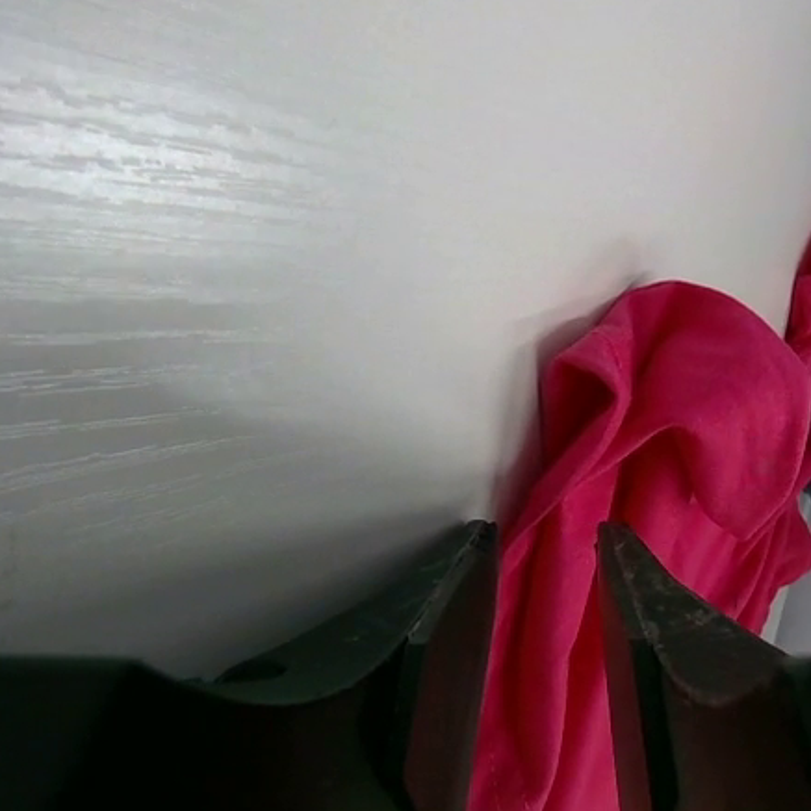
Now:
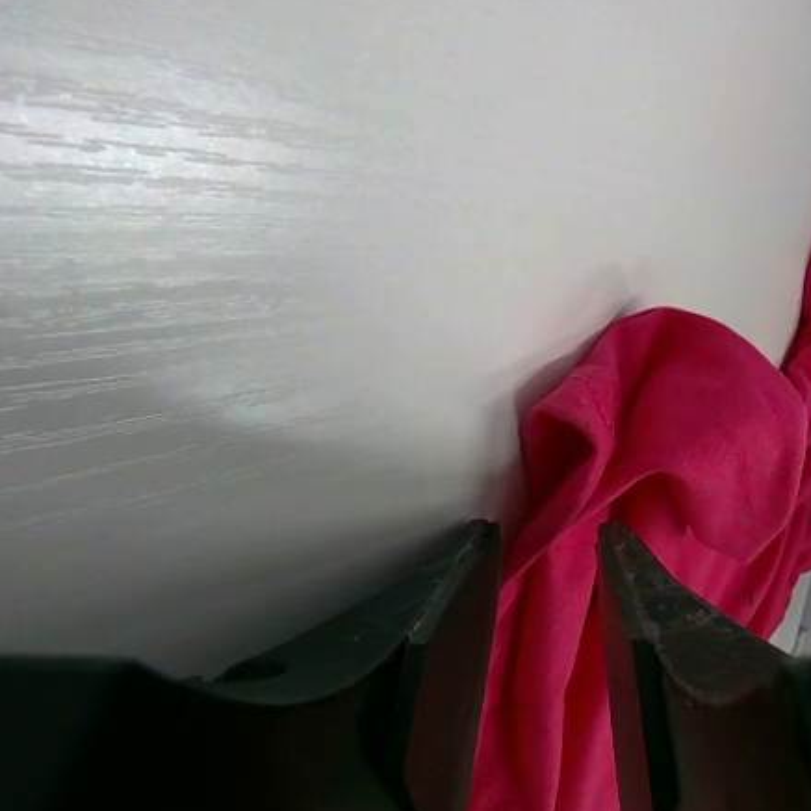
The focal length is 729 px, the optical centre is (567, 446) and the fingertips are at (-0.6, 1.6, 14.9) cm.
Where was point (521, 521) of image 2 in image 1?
[535, 476]
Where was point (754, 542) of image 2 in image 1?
[756, 515]
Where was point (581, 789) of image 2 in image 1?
[581, 755]
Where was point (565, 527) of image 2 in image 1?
[579, 480]
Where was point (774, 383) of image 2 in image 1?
[782, 353]
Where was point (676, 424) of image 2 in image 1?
[689, 384]
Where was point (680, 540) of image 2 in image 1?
[683, 513]
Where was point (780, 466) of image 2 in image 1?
[786, 436]
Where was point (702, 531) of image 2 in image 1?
[708, 496]
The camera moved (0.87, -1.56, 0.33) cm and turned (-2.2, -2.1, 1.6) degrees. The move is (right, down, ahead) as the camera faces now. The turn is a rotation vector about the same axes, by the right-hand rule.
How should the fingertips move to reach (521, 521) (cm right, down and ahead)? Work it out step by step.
Match in image 1: (535, 476)
Lens distortion: small
Without the rotation = (535, 476) rotated by (2.2, 2.1, -1.6) degrees = (562, 448)
Disparity in y = 448 − 521 = -73 px
Pixels from centre = 448 − 446 = 2 px
Depth = (focal length × move down − pixels from centre × move ahead) / disparity = (729 × (-1.56) − 2 × 0.33) / (-73) = (-1137.24 − 0.66) / (-73) = -1137.9 / (-73) = 15.6 cm
Right of the camera = (x − centre x) × depth / focal length = (521 − 567) × 15.6 / 729 = -1.0 cm
Down from the camera = (y − centre y) × depth / focal length = (521 − 446) × 15.6 / 729 = 1.6 cm
Offset = (right, down, depth) − fingertips = (-1.0, 1.6, 15.6) − (-0.6, 1.6, 14.9) = (-0.4, 0.0, 0.7) cm
Between the fingers? yes
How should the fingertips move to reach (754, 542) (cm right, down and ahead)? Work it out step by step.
Match in image 1: (756, 515)
Lens distortion: small
Without the rotation = (756, 515) rotated by (2.2, 2.1, -1.6) degrees = (786, 482)
Disparity in y = 482 − 542 = -60 px
Pixels from centre = 482 − 446 = 36 px
Depth = (focal length × move down − pixels from centre × move ahead) / disparity = (729 × (-1.56) − 36 × 0.33) / (-60) = (-1137.24 − 11.88) / (-60) = -1149.12 / (-60) = 19.2 cm
Right of the camera = (x − centre x) × depth / focal length = (754 − 567) × 19.2 / 729 = 4.9 cm
Down from the camera = (y − centre y) × depth / focal length = (542 − 446) × 19.2 / 729 = 2.5 cm
Offset = (right, down, depth) − fingertips = (4.9, 2.5, 19.2) − (-0.6, 1.6, 14.9) = (5.5, 0.9, 4.3) cm
Between the fingers? no
